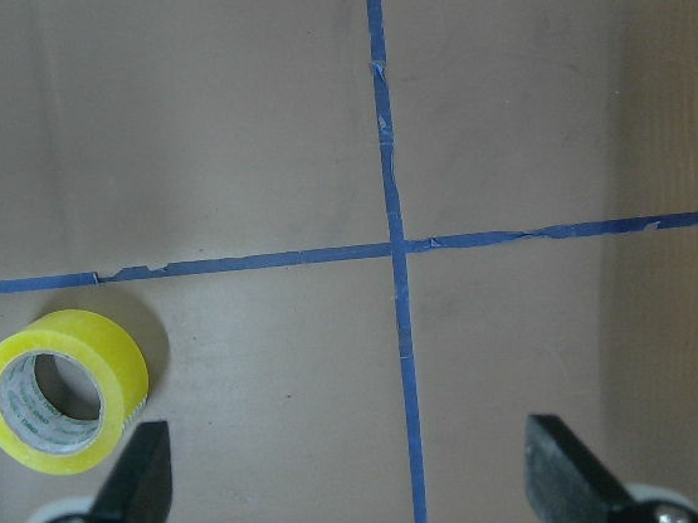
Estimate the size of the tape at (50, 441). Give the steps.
True span ≈ 10.5 cm
Edges: (10, 337), (116, 443)
Span in pixels = √((116 − 10)² + (443 − 337)²) = 150 px
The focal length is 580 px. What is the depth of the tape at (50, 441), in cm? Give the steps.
Distance from the camera = focal length × true span ÷ span in pixels = 580 × 10.5 ÷ 150 = 40.6 cm
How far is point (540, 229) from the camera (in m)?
0.412
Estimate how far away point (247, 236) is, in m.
0.431
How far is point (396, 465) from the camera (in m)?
0.449
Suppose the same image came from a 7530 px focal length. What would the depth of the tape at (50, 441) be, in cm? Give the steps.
Distance from the camera = focal length × true span ÷ span in pixels = 7530 × 10.5 ÷ 150 = 527.1 cm
